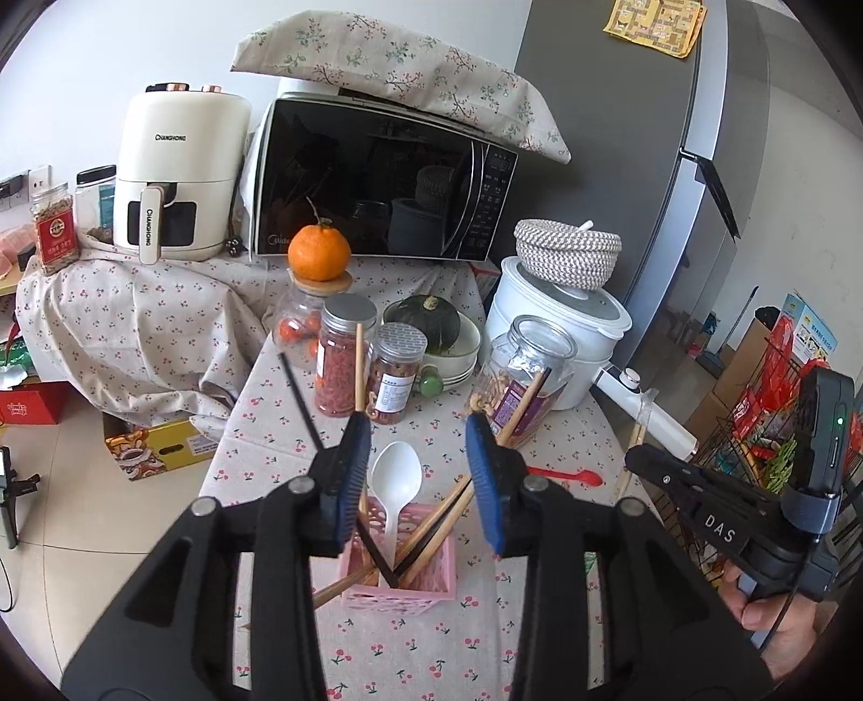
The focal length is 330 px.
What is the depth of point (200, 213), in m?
0.419
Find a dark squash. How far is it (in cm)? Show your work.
Pixel: (432, 315)
Endpoints: (401, 300), (455, 340)
Apparent span = sqrt((455 - 401)^2 + (340 - 300)^2) = 67 px
True span: about 9.7 cm
Depth = focal length * true span / apparent span = 330 * 9.7 / 67 = 47.8 cm
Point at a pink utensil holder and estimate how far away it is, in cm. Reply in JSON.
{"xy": [436, 583], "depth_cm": 19.1}
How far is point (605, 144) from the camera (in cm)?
53.6
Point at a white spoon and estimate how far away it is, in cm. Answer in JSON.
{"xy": [397, 471], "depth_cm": 21.6}
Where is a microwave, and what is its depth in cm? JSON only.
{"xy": [409, 183], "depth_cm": 50.2}
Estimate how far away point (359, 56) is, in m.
0.322
